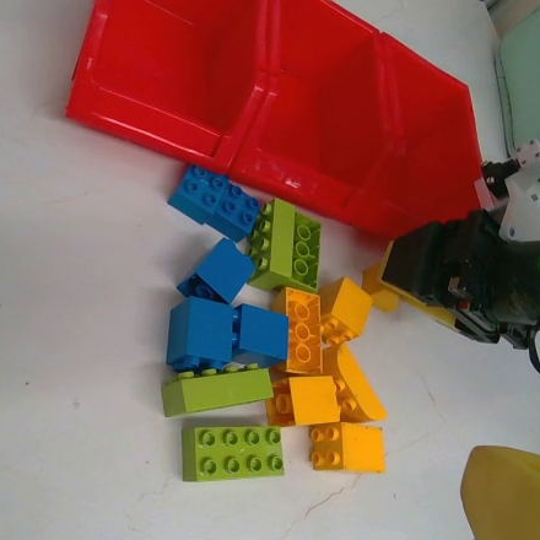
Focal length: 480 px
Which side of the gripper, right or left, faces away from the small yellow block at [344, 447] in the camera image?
left
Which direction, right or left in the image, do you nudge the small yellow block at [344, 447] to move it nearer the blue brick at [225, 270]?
left
